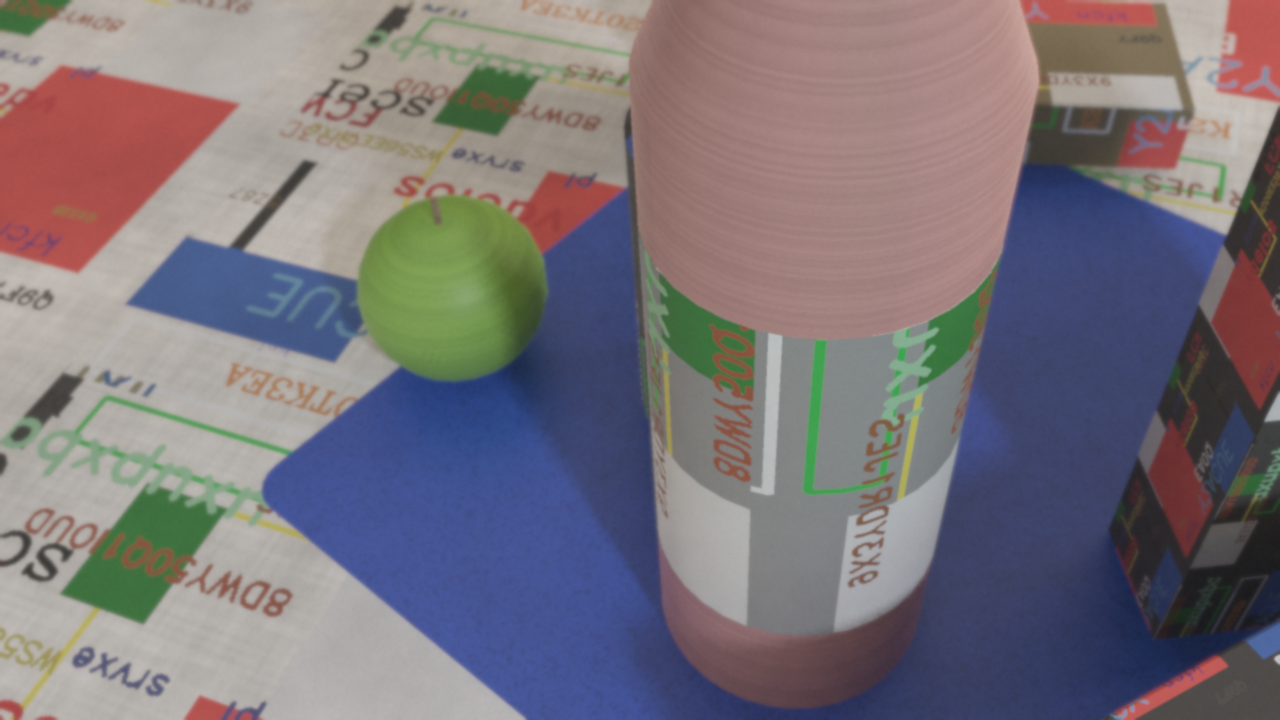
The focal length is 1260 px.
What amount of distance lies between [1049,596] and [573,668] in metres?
0.140

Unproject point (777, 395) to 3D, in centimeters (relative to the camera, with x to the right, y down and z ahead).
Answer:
(2.7, 0.7, 25.2)

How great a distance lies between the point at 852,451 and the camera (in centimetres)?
26.4

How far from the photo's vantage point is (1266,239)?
10.85 inches

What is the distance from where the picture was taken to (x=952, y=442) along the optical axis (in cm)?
28.7

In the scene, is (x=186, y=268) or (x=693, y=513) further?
(x=186, y=268)

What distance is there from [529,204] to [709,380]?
0.832ft

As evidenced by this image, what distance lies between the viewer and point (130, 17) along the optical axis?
1.976 ft

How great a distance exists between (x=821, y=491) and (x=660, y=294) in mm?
57

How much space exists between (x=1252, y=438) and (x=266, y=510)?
0.937ft

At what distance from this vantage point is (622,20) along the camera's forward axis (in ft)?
1.906

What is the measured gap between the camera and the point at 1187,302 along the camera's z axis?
17.51 inches

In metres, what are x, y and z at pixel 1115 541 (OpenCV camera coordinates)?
(0.142, 0.054, 0.377)

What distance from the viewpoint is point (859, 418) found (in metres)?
0.256

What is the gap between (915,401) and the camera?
25.8 centimetres

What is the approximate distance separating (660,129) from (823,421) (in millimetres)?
71

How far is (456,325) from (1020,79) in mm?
220

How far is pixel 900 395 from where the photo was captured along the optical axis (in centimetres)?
25.4

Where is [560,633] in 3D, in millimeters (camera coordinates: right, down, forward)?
(-23, 80, 368)

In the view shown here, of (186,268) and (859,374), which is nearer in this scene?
(859,374)

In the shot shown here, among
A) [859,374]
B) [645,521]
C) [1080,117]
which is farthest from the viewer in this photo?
[1080,117]

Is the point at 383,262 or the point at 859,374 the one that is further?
the point at 383,262

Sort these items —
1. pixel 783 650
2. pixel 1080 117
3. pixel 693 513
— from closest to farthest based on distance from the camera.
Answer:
pixel 693 513
pixel 783 650
pixel 1080 117
